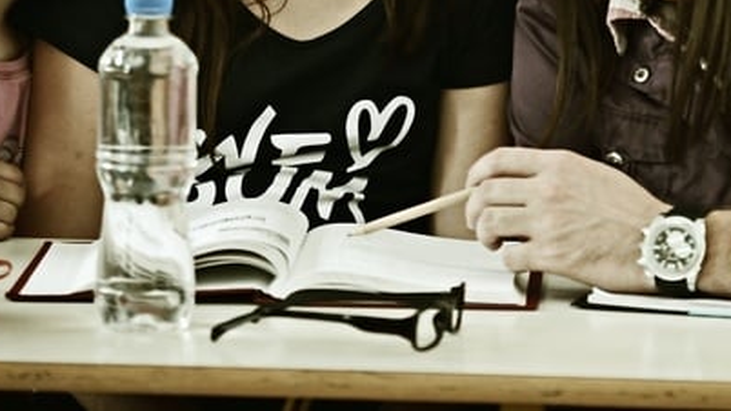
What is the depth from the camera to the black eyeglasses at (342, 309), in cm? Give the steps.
Edge pixels: (212, 326), (461, 320)
True size across the view ≈ 16.9 cm
Apparent size = √((461 - 212)² + (326 - 320)²) = 249 px
Focal length ≈ 4520 px
Depth = focal length · true size / apparent size = 4520 · 16.9 / 249 = 306.8 cm
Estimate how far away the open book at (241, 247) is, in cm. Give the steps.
Edge pixels: (21, 273), (540, 283)
True size across the view ≈ 36.5 cm
Apparent size = √((540 - 21)² + (283 - 273)²) = 519 px
Depth = focal length · true size / apparent size = 4520 · 36.5 / 519 = 317.9 cm
